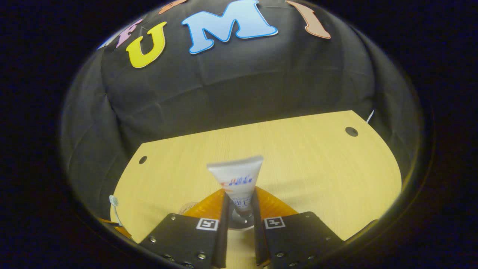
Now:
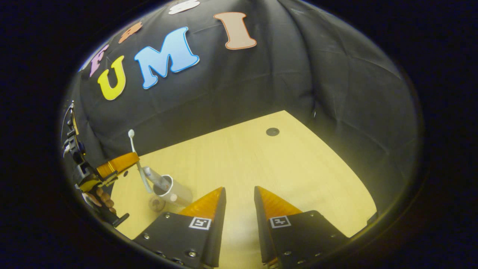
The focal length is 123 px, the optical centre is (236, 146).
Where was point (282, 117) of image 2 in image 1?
[354, 117]
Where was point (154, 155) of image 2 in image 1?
[190, 139]
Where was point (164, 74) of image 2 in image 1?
[225, 39]
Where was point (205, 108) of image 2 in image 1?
[274, 89]
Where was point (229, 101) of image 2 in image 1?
[303, 86]
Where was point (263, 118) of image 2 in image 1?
[336, 115]
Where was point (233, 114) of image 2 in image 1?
[303, 103]
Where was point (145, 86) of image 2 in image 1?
[193, 50]
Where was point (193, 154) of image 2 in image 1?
[260, 144]
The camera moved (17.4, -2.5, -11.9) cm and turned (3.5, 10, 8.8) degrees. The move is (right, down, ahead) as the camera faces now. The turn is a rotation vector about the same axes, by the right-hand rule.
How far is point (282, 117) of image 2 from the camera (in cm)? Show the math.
Same point in image 1: (354, 117)
Lens distortion: too large to triangulate
Estimated depth ≈ 52.5 cm
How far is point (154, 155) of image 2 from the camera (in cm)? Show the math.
Same point in image 1: (190, 139)
Lens distortion: too large to triangulate
Estimated depth ≈ 50.9 cm
